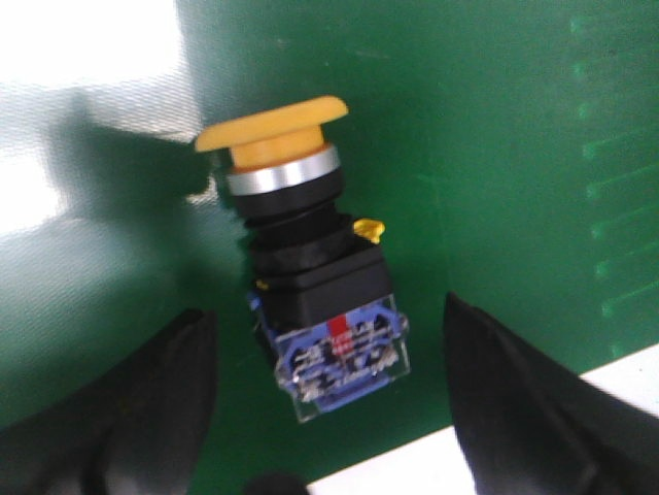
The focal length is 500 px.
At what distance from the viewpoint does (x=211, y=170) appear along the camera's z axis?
0.14 metres

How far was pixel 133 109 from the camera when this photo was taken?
0.427ft

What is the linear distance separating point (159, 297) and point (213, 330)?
3.2 cm

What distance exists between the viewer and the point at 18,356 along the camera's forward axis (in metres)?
0.13

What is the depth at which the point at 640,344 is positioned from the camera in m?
0.18

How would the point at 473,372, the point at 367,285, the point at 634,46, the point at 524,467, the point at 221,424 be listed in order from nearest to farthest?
1. the point at 524,467
2. the point at 473,372
3. the point at 367,285
4. the point at 221,424
5. the point at 634,46

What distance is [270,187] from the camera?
11.7cm

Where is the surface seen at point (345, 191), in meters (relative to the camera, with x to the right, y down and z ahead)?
(0.004, -0.010, 0.145)

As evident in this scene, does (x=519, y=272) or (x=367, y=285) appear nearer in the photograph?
(x=367, y=285)

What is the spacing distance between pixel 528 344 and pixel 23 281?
4.69 inches

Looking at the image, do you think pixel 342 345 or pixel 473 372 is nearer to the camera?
pixel 473 372

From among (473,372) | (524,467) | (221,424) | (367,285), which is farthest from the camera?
(221,424)

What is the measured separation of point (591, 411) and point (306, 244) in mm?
67

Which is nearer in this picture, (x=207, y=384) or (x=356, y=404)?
(x=207, y=384)

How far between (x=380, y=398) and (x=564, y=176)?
0.305 feet

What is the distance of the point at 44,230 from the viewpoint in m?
0.13

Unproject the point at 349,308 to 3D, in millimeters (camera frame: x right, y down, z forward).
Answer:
(5, 21, 124)

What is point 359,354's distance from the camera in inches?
5.12

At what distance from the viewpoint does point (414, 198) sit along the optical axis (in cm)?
15.1

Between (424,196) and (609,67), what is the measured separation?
0.08 meters

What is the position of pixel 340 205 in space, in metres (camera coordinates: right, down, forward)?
(0.003, -0.005, 0.145)

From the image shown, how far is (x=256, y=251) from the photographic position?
12.7cm

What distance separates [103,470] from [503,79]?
0.470 feet
